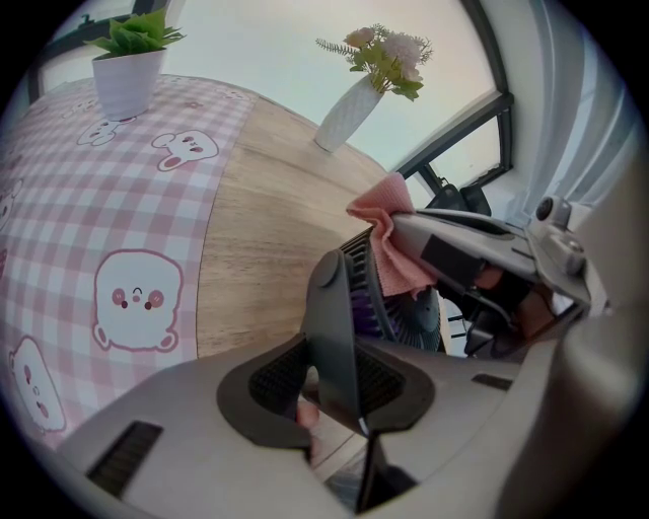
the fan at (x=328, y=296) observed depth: 10.8 centimeters
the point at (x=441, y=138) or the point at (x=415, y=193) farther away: the point at (x=415, y=193)
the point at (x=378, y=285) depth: 9.7 centimeters
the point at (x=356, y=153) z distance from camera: 46.1 centimeters
